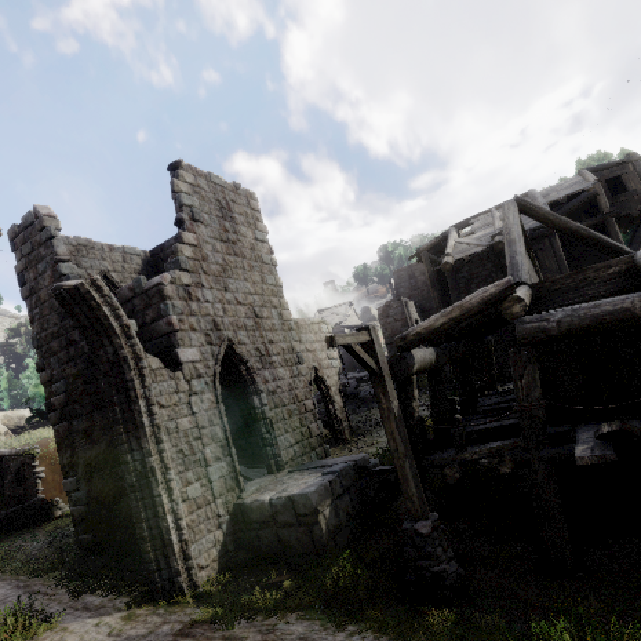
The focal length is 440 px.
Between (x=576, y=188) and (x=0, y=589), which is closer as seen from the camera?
(x=0, y=589)

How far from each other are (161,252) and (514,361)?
48.4ft

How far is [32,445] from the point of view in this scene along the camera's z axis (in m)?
17.5

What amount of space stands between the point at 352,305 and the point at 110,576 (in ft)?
155

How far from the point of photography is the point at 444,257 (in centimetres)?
2437

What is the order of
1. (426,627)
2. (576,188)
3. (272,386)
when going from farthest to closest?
(576,188) → (272,386) → (426,627)

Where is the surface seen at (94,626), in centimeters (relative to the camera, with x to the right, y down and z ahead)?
(-427, 580, 754)

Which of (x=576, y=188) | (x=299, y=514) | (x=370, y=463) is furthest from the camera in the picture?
(x=576, y=188)

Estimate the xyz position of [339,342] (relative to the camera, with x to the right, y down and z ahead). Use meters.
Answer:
(0.29, 0.39, 7.26)

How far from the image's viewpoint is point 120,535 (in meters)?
11.4

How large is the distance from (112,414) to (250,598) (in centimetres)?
455

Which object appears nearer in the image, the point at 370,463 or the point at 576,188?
the point at 370,463

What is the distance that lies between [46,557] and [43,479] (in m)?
6.73

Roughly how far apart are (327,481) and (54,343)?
922 cm

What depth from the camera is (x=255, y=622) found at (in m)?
7.05

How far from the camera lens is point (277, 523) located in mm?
9661

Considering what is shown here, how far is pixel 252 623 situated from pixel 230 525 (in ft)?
10.3

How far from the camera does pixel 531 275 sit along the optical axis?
15233mm

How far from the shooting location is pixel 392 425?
26.2 ft

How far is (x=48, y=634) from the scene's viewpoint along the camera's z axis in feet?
24.5

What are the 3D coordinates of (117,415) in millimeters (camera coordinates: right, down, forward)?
(-4212, 1995, 8663)

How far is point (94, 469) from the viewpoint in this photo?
11866 mm

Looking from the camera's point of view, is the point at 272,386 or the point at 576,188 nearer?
the point at 272,386
